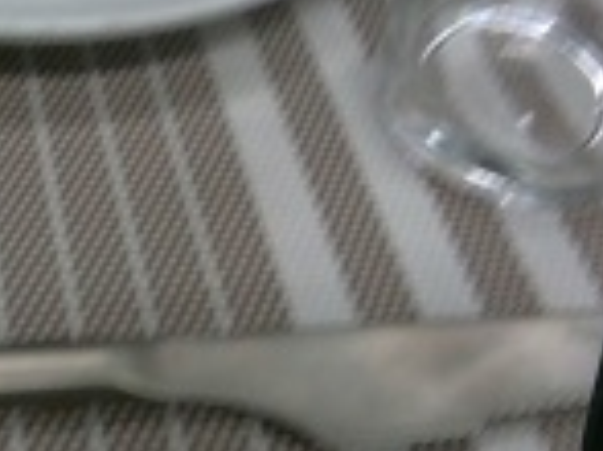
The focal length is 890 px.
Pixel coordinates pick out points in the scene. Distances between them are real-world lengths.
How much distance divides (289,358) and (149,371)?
0.91 inches

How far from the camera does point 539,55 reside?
6.10 inches

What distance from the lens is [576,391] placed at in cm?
15.9

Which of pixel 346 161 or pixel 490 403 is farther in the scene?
pixel 346 161

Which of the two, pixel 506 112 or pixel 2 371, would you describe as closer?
pixel 2 371

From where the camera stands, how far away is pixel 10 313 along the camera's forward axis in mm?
147

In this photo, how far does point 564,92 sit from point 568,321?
3.9 cm

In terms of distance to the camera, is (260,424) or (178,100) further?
(178,100)

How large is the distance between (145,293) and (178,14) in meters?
0.05

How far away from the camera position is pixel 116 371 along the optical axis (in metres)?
0.14

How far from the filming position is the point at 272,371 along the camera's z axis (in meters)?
0.15

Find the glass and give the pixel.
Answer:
(527, 71)

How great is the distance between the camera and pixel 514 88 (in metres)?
0.16

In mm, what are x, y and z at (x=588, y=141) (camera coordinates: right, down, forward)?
(47, -14, 168)

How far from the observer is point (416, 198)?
18.1cm

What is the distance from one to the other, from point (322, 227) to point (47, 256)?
51 millimetres

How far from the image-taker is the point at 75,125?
0.17 m

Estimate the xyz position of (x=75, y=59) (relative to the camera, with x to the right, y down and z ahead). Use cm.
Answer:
(-4.7, -3.5, 18.2)
